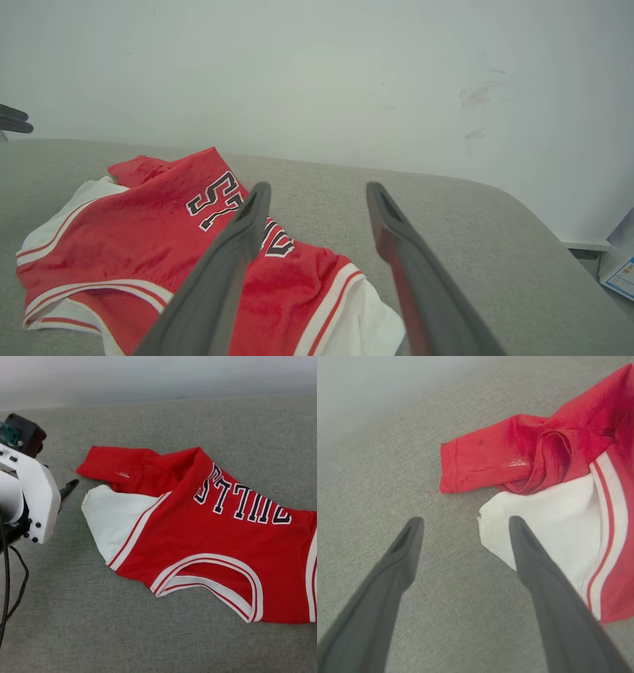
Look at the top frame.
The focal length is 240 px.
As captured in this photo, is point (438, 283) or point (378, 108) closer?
point (438, 283)

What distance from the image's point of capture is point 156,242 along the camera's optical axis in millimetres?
235

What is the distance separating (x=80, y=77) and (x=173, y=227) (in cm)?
70.3

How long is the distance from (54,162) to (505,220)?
0.74 metres

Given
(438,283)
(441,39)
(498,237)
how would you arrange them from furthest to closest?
1. (441,39)
2. (498,237)
3. (438,283)

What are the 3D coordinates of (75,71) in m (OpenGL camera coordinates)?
(-0.656, 0.283, -0.626)

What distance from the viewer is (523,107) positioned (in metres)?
0.53

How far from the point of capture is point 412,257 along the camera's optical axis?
0.238ft

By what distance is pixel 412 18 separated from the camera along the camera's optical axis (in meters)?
0.48

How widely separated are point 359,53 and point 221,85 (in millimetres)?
337

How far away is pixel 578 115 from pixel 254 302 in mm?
768

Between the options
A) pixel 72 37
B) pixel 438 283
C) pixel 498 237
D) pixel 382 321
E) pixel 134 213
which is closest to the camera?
pixel 438 283

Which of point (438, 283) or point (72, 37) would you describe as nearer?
point (438, 283)

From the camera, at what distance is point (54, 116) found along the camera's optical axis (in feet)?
2.32

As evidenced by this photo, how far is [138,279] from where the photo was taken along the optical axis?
0.22 meters

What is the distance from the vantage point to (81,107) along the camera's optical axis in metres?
0.68

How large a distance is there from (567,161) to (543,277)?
1.696 feet

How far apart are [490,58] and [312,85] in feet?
1.25

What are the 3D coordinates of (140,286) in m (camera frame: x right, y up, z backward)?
(-0.155, -0.099, -0.209)

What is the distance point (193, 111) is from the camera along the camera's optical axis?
639 millimetres

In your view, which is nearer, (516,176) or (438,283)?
(438,283)

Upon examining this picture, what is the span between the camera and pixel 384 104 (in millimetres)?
569

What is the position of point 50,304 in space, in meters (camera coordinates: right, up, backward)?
(-0.229, -0.111, -0.192)
